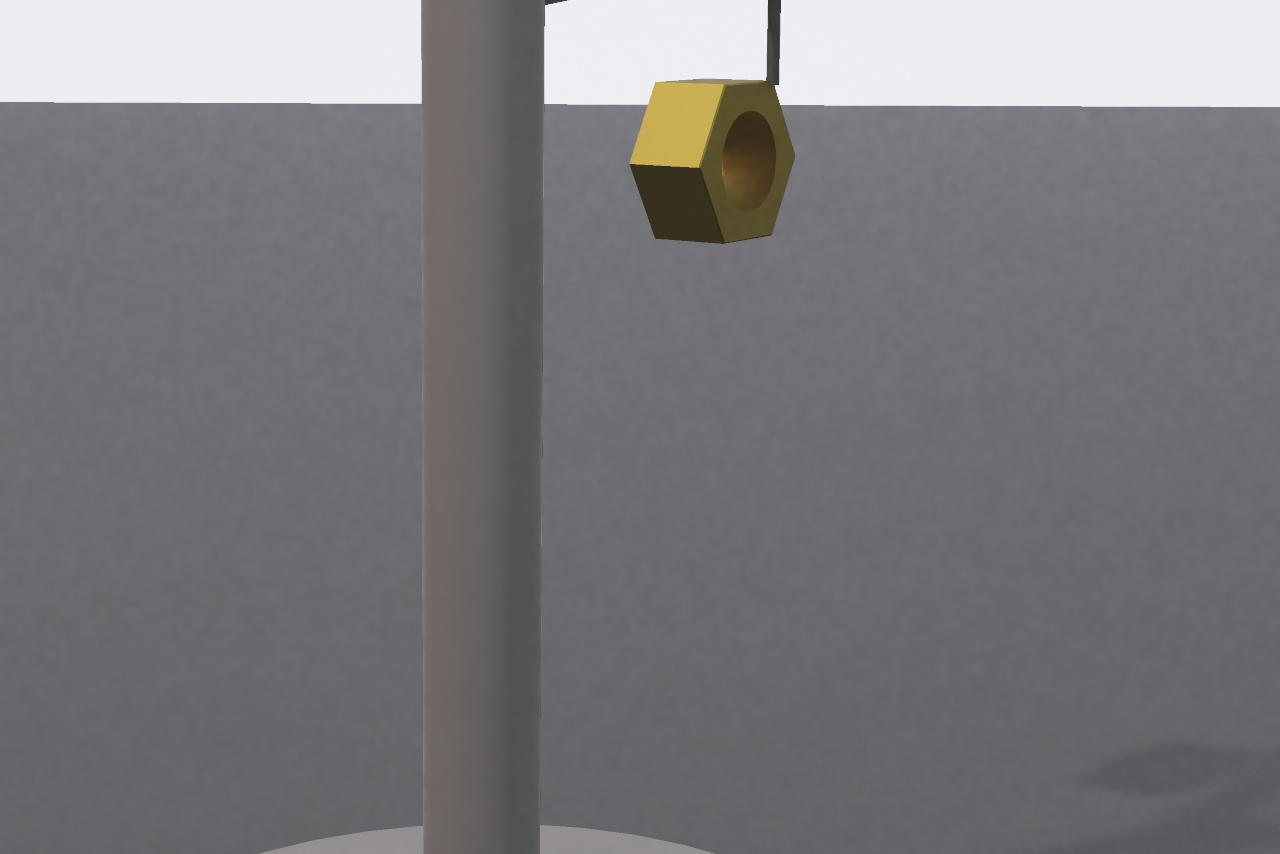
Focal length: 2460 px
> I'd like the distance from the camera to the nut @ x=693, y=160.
489mm.
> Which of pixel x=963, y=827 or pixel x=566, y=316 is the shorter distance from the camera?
Pixel x=963, y=827.
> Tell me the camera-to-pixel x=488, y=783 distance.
441mm.
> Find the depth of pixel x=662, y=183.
496mm.
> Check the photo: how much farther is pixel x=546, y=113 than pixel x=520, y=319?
3846mm.
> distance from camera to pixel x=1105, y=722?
653mm.
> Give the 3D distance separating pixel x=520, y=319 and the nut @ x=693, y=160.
76mm.
